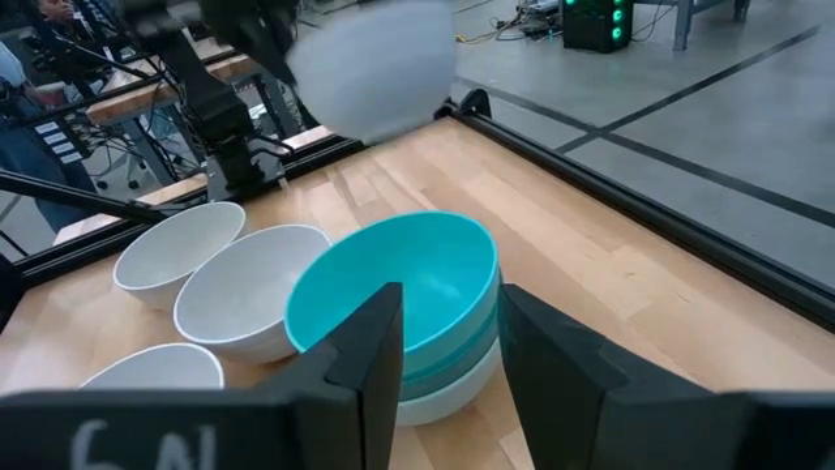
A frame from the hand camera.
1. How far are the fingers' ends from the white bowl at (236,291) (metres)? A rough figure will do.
0.38 m
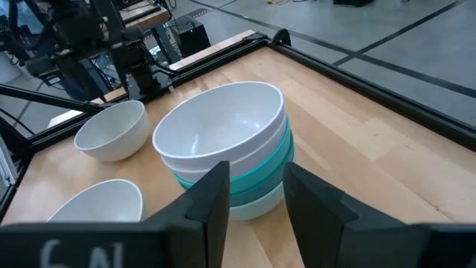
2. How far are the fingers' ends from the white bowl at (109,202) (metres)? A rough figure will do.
0.33 m
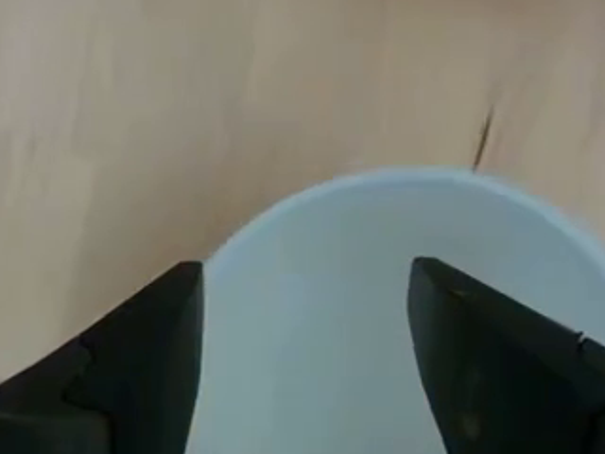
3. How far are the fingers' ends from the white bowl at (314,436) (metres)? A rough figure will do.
0.14 m
